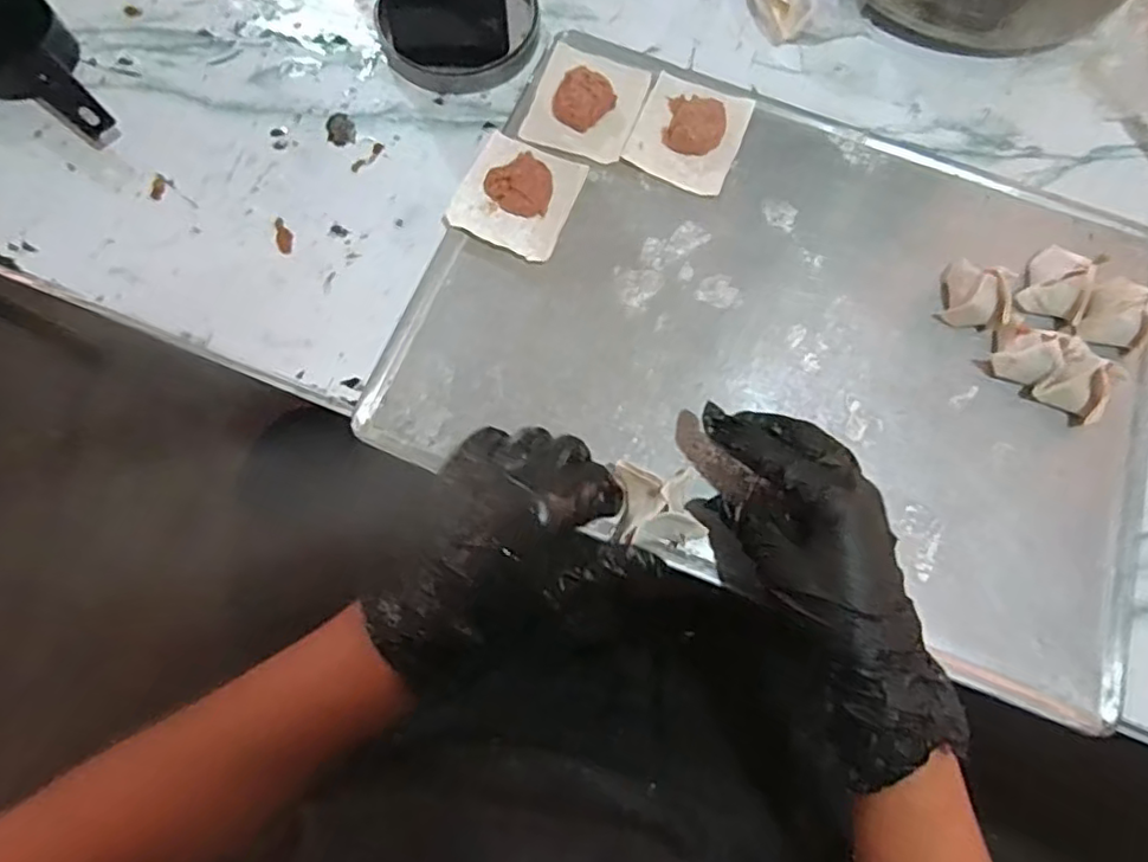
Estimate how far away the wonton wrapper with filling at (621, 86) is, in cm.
49.1
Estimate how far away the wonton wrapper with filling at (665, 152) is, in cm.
48.4
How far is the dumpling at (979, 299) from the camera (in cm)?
44.6
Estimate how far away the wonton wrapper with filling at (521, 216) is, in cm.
46.2
